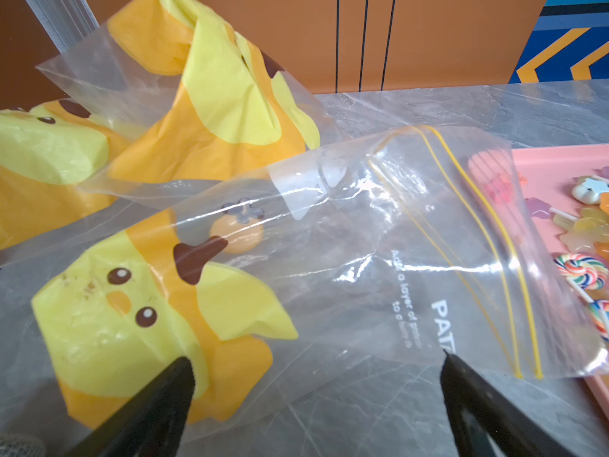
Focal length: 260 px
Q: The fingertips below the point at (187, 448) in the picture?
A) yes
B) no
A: B) no
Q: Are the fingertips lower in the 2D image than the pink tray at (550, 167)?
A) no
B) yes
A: B) yes
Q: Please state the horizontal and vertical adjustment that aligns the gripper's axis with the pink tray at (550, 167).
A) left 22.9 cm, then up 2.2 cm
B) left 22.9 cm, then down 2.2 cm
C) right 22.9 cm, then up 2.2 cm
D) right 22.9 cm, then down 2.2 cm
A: C) right 22.9 cm, then up 2.2 cm
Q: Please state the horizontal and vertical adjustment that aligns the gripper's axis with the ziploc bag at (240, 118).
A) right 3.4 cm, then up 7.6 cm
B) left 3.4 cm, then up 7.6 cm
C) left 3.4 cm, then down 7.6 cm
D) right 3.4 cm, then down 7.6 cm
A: B) left 3.4 cm, then up 7.6 cm
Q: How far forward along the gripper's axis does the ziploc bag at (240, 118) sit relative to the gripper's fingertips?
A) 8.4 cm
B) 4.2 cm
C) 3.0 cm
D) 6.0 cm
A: D) 6.0 cm
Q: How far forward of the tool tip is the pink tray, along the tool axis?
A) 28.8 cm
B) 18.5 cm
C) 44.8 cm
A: B) 18.5 cm
